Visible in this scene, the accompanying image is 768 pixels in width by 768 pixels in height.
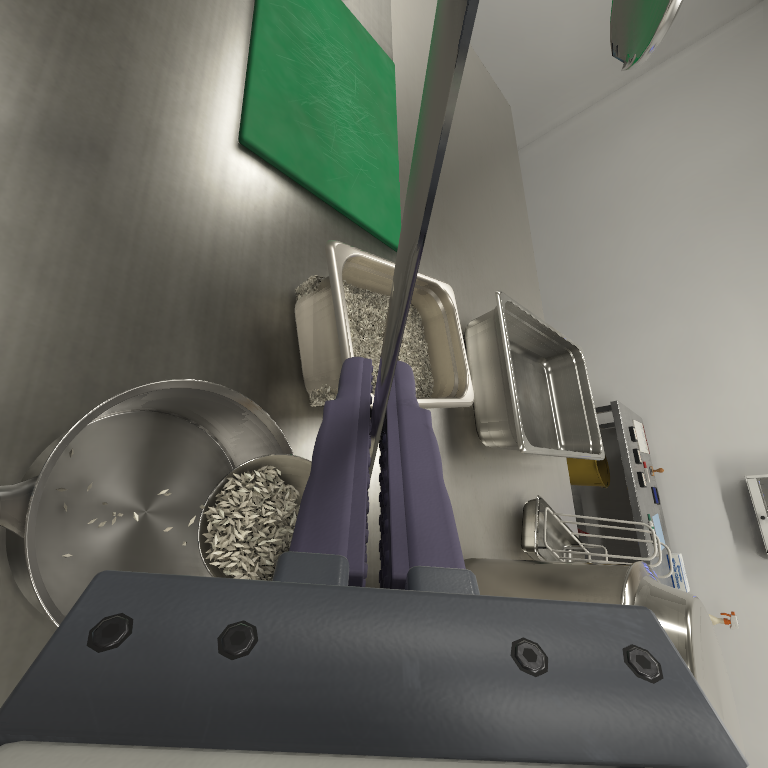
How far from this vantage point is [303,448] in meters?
0.474

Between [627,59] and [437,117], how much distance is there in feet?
0.084

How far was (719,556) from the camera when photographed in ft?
8.464

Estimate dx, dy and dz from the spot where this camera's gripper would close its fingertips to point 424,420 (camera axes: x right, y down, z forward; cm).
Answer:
(1.5, 1.3, -4.4)

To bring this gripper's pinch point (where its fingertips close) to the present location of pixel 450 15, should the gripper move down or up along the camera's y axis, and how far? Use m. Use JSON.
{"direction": "up", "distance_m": 0.037}

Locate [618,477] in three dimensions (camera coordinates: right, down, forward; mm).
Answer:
(1707, 681, 3042)

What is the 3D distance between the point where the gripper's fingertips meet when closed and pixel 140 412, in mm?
272

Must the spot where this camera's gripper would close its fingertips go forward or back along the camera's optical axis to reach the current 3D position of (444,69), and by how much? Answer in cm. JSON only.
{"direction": "back", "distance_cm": 12.0}

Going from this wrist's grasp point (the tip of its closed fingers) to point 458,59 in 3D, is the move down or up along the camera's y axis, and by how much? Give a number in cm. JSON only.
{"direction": "up", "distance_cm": 3.3}

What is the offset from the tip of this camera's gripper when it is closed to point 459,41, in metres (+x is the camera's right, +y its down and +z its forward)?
(0.011, -0.034, -0.124)

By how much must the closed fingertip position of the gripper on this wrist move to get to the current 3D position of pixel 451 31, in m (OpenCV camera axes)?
(0.010, -0.035, -0.123)

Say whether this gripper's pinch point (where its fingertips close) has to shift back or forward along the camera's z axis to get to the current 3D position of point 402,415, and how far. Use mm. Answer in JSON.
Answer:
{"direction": "back", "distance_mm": 43}

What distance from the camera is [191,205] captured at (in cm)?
43.7

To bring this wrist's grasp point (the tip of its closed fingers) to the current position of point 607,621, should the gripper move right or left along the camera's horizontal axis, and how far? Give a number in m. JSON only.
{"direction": "right", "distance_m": 0.035}

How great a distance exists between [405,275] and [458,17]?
36mm

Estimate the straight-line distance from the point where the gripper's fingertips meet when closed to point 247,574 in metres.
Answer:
0.151

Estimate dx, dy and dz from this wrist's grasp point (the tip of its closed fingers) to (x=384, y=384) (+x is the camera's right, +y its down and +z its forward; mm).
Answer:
(3, 3, -62)

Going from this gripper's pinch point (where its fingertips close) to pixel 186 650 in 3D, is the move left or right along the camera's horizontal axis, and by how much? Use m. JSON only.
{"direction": "left", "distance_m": 0.020}

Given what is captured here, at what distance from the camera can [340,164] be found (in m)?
0.627
